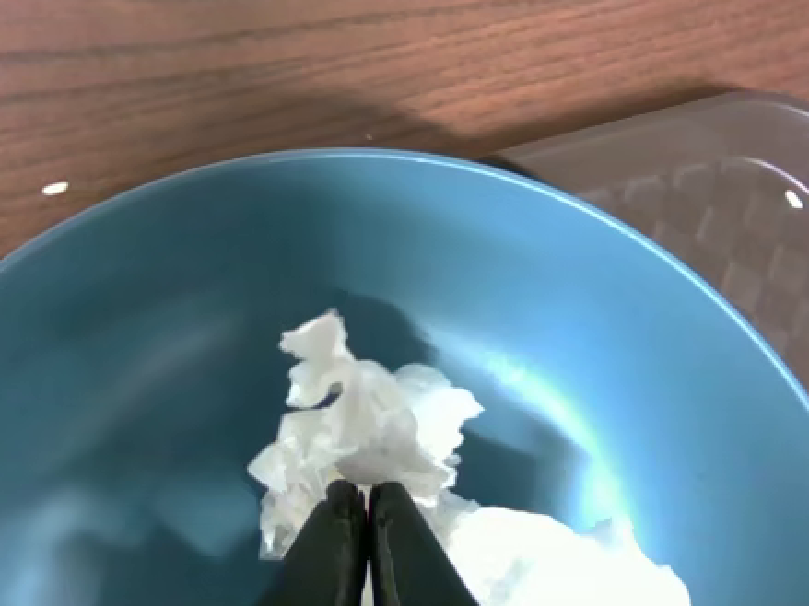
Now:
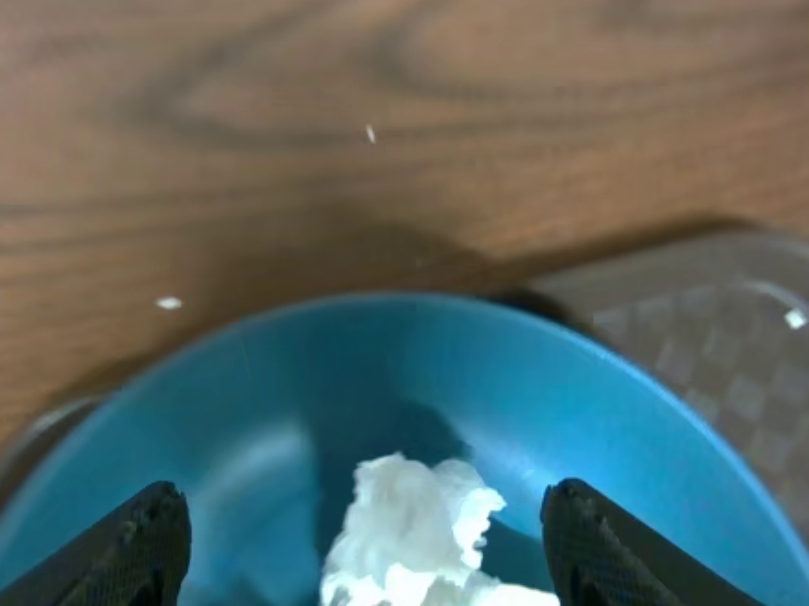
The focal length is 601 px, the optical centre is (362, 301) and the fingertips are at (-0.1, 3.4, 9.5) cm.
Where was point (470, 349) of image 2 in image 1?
[431, 222]
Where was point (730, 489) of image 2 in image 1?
[754, 367]
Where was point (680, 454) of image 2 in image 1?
[696, 327]
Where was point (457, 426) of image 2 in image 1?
[418, 323]
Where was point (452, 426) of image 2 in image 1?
[411, 324]
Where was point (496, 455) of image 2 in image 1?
[468, 355]
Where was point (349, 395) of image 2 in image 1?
[279, 289]
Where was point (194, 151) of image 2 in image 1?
out of view
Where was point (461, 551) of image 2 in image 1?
[435, 469]
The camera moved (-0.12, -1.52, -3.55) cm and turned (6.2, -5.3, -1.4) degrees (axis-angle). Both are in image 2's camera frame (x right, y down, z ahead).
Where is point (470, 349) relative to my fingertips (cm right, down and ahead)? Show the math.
Same point in image 1: (431, 222)
Lens distortion: small
Without the rotation = (431, 222) rotated by (-6.2, 5.3, 1.4) degrees = (488, 289)
Shift in y = 289 - 349 = -60 px
Pixels from centre = 289 - 301 = -12 px
Depth = (focal length * move down - pixels from centre * move ahead) / shift = (601 * (-1.52) - (-12) * (-3.55)) / (-60) = (-913.52 - 42.6) / (-60) = -956.12 / (-60) = 15.9 cm
Right of the camera = (x - centre x) * depth / focal length = (470 - 362) * 15.9 / 601 = 2.9 cm
Down from the camera = (y - centre y) * depth / focal length = (349 - 301) * 15.9 / 601 = 1.3 cm
From the fingertips = (right, down, depth) - fingertips = (2.9, 1.3, 15.9) - (-0.1, 3.4, 9.5) = (3.0, -2.1, 6.4) cm
Between the fingers? no
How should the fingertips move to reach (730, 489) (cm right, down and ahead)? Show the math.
Same point in image 1: (754, 367)
Lens distortion: small
Without the rotation = (754, 367) rotated by (-6.2, 5.3, 1.4) degrees = (845, 452)
Shift in x = 845 - 730 = 115 px
Pixels from centre = 845 - 362 = 483 px
Depth = (focal length * move right - pixels from centre * move ahead) / shift = (601 * (-0.12) - 483 * (-3.55)) / 115 = (-72.12 - (-1714.65)) / 115 = 1642.53 / 115 = 14.3 cm
Right of the camera = (x - centre x) * depth / focal length = (730 - 362) * 14.3 / 601 = 8.8 cm
Down from the camera = (y - centre y) * depth / focal length = (489 - 301) * 14.3 / 601 = 4.5 cm
From the fingertips = (right, down, depth) - fingertips = (8.8, 4.5, 14.3) - (-0.1, 3.4, 9.5) = (8.9, 1.1, 4.8) cm
Between the fingers? no
